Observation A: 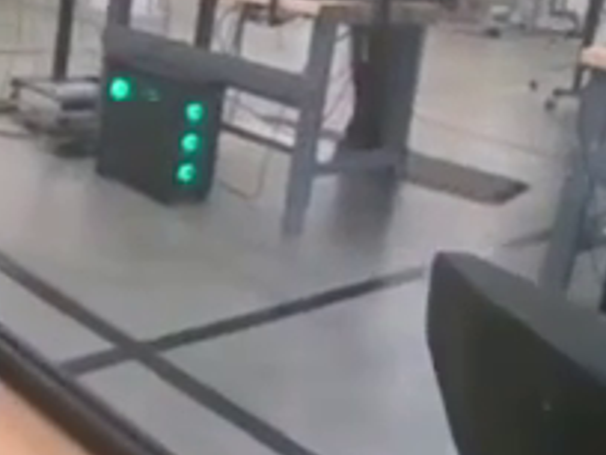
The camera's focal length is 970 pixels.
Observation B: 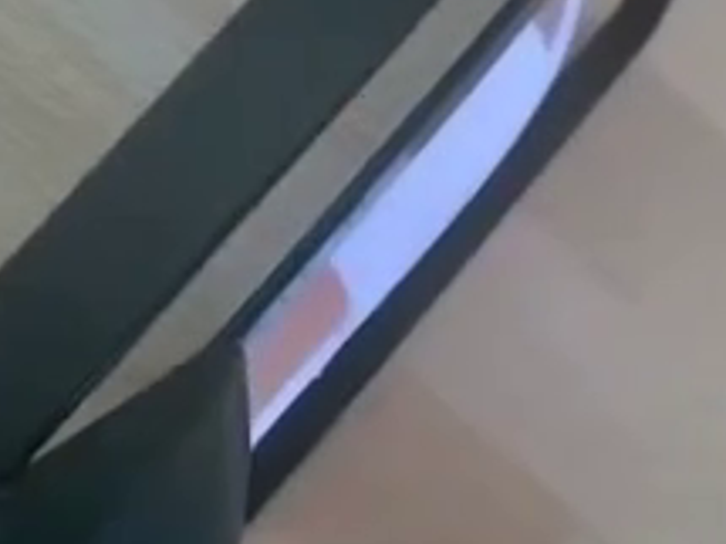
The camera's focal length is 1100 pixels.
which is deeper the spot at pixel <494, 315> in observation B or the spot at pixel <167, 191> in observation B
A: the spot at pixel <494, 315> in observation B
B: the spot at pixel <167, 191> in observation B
A
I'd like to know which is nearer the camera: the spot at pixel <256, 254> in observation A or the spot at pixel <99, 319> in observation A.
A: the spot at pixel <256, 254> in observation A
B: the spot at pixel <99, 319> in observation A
B
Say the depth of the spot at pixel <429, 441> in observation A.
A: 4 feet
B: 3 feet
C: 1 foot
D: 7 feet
D
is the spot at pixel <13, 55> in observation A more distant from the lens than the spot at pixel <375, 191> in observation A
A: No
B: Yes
B
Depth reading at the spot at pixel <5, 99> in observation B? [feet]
1 foot.
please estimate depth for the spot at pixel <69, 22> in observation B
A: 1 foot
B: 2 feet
A
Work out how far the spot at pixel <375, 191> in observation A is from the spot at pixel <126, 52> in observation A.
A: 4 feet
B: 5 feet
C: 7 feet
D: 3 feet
A
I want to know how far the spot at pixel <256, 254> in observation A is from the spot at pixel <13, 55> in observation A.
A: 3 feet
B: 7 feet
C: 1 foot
B
